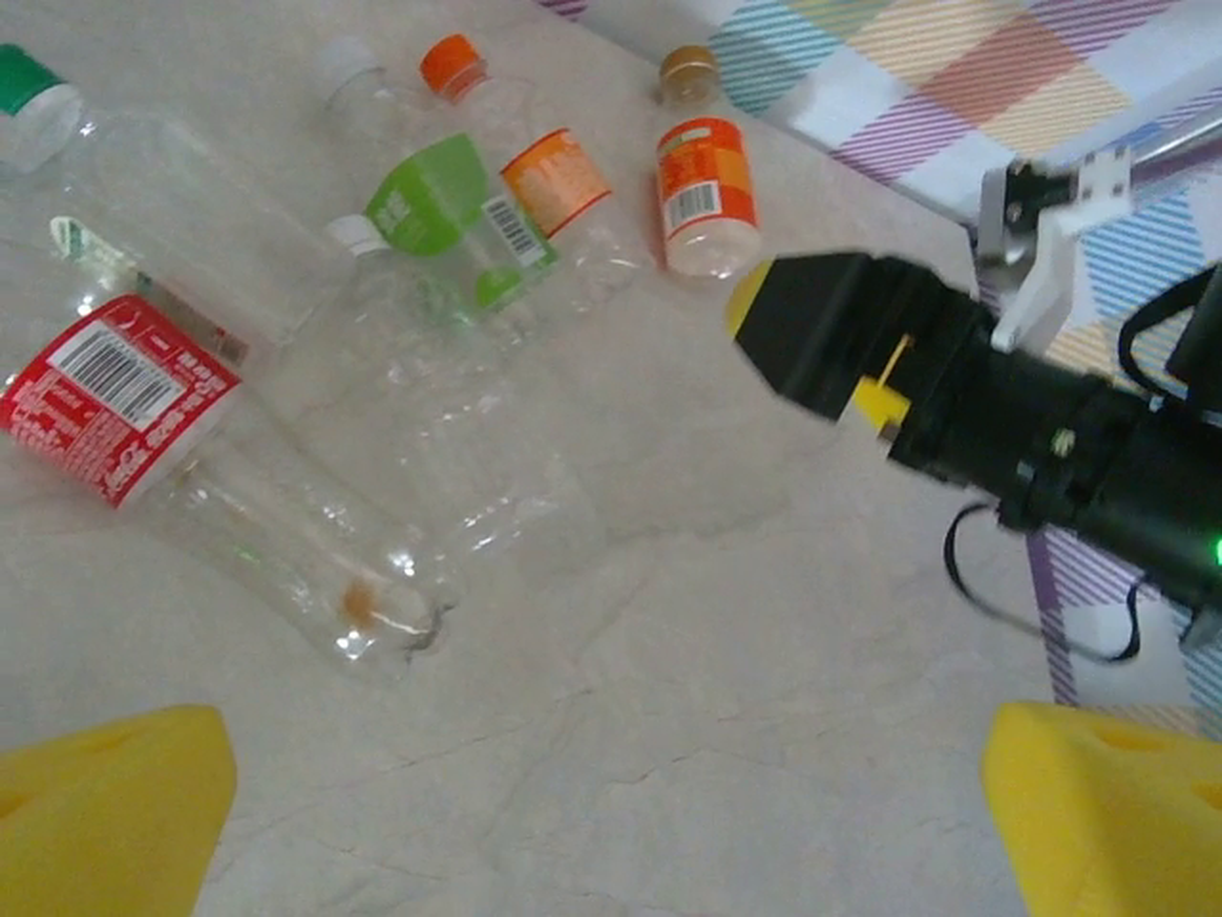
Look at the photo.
The width of the small orange bottle at (x=711, y=228) is 2 in.
Comparing the white cap at (x=354, y=230) and the small orange bottle at (x=711, y=228), the smaller distance from the camera belongs to the white cap.
A straight line from the small orange bottle at (x=711, y=228) to the white cap at (x=354, y=230) would be 8 in long.
